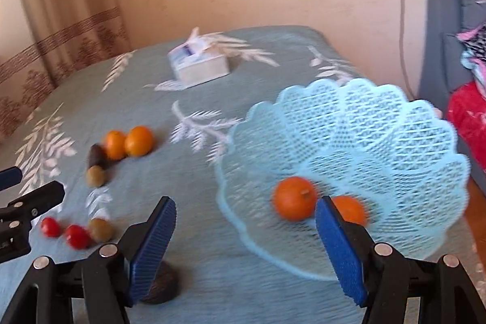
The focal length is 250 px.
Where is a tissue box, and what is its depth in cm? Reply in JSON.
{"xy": [190, 68], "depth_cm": 42.6}
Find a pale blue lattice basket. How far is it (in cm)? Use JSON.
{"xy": [380, 148], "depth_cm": 23.8}
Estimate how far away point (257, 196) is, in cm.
21.4
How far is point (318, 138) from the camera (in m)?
0.270
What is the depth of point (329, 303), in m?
0.142
